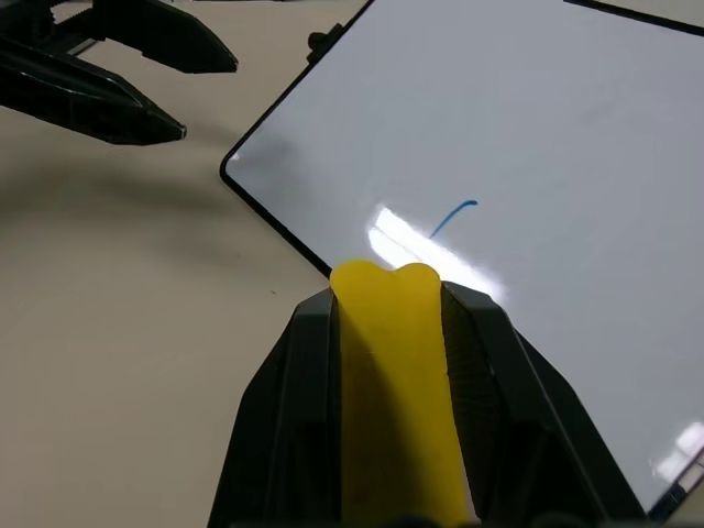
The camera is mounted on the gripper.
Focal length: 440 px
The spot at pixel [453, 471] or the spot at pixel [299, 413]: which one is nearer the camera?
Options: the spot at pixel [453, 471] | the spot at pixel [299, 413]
the spot at pixel [299, 413]
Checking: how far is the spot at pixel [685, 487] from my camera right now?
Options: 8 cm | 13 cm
13 cm
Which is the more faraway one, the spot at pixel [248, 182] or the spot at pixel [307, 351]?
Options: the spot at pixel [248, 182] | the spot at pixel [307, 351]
the spot at pixel [248, 182]
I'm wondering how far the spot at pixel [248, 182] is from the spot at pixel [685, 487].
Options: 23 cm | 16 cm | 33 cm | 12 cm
23 cm
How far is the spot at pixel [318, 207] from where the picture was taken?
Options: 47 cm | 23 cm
23 cm
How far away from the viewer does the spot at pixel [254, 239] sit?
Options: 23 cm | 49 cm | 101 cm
23 cm
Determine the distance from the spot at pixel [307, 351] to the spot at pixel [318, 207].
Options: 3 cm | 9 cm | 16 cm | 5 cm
16 cm
